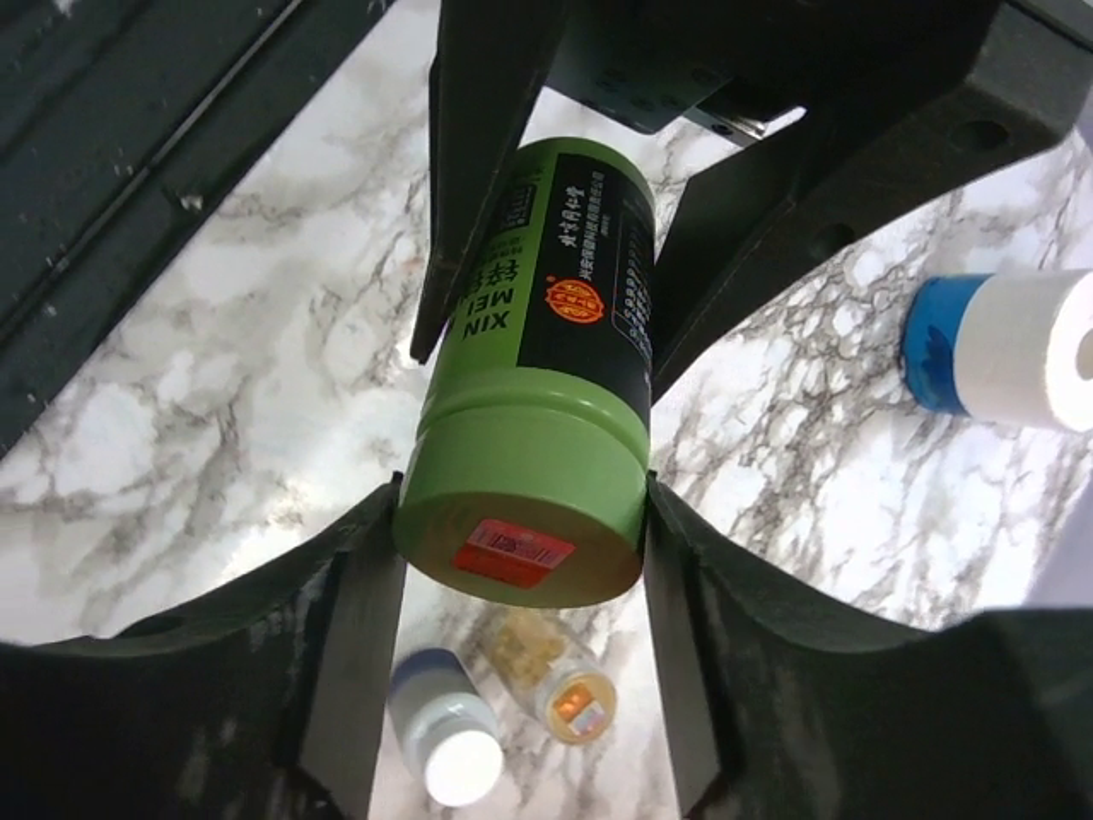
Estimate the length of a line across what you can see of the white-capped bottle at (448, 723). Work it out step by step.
True size ≈ 4.6 cm
Edges: (402, 754), (484, 701)
Apparent size = √((484 - 402)² + (754 - 701)²) = 98 px
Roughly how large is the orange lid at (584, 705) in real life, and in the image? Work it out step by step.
True size ≈ 3.8 cm
Edges: (555, 736), (610, 680)
Apparent size = √((610 - 555)² + (736 - 680)²) = 78 px
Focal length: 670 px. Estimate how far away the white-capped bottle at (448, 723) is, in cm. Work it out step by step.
Depth = focal length · true size / apparent size = 670 · 4.6 / 98 = 31.4 cm
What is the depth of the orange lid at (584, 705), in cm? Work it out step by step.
Depth = focal length · true size / apparent size = 670 · 3.8 / 78 = 32.6 cm
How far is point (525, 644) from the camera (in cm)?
36.6
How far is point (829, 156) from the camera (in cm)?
11.9
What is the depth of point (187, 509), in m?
0.341
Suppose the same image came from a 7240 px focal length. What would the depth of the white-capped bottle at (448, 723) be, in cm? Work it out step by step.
Depth = focal length · true size / apparent size = 7240 · 4.6 / 98 = 339.8 cm
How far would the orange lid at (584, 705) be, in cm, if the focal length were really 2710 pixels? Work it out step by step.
Depth = focal length · true size / apparent size = 2710 · 3.8 / 78 = 132.0 cm
